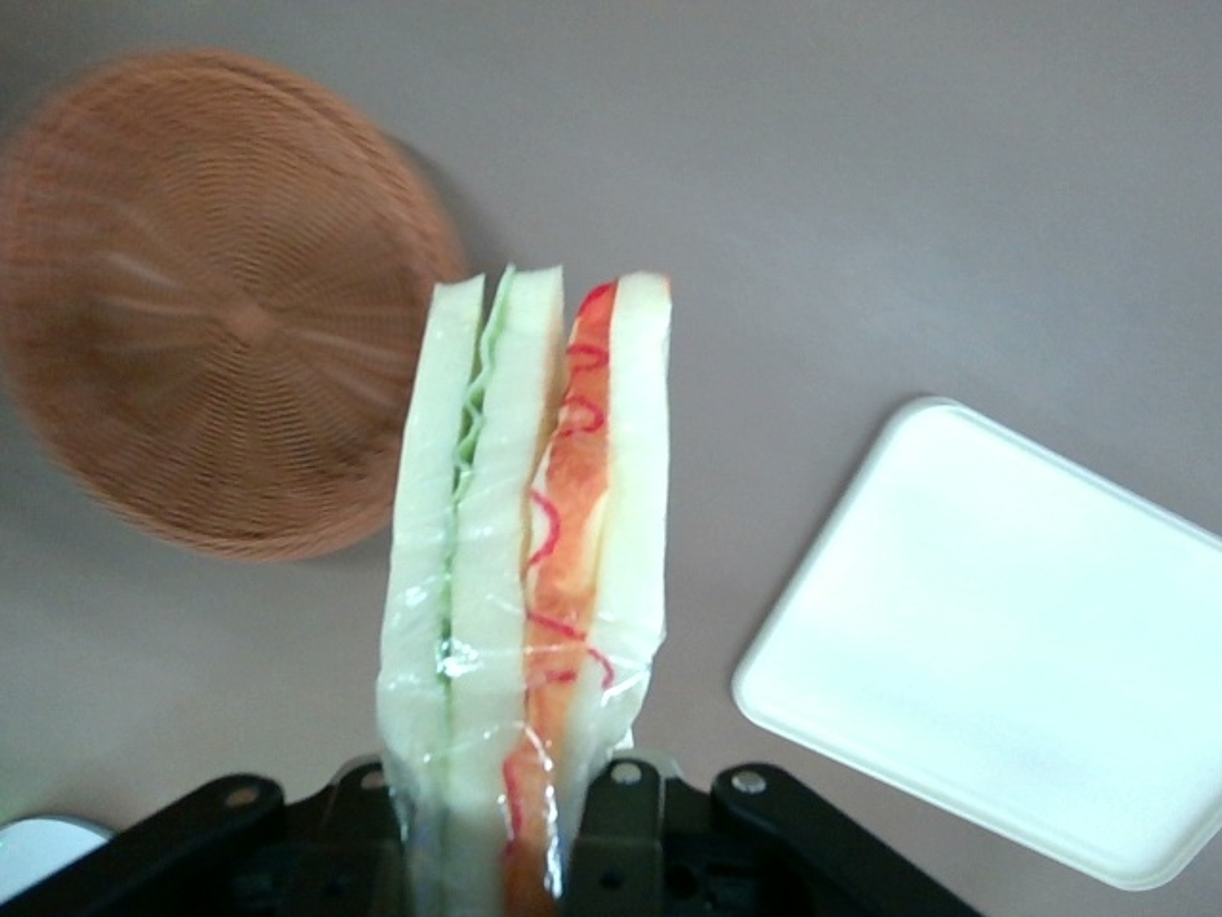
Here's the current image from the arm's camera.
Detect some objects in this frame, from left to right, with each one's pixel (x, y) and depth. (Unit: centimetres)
- brown wicker basket: [218, 274]; 46.4 cm
- white rectangular tray: [990, 629]; 52.0 cm

